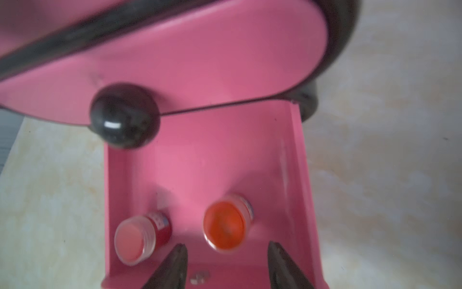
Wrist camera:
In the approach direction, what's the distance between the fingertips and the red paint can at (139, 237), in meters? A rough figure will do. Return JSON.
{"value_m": 0.02}

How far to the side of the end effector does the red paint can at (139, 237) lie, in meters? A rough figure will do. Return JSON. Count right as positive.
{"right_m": -0.07}

